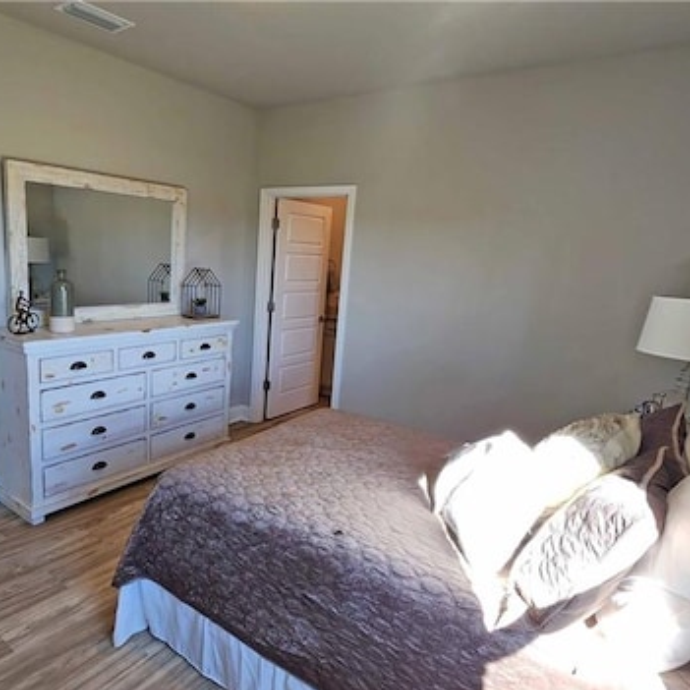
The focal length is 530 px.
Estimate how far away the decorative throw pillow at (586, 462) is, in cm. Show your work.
Endpoints: (543, 476), (639, 416)
Physical size: about 34.4 cm
Size in the image = sqrt((639 - 543)^2 + (476 - 416)^2) = 113 px
Distance = focal length * physical size / size in the image = 530 * 34.4 / 113 = 161.3 cm
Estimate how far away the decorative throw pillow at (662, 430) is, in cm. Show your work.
Endpoints: (677, 403), (677, 457)
Physical size: about 18.9 cm
Size in the image = 457 - 403 = 54 px
Distance = focal length * physical size / size in the image = 530 * 18.9 / 54 = 185.5 cm
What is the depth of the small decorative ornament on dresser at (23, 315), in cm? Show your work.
Endpoints: (23, 291), (23, 335)
Physical size: about 24.9 cm
Size in the image = 335 - 291 = 44 px
Distance = focal length * physical size / size in the image = 530 * 24.9 / 44 = 299.9 cm
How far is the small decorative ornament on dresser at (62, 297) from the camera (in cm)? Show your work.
Endpoints: (62, 269), (62, 333)
Physical size: about 36.6 cm
Size in the image = 333 - 269 = 64 px
Distance = focal length * physical size / size in the image = 530 * 36.6 / 64 = 303.1 cm
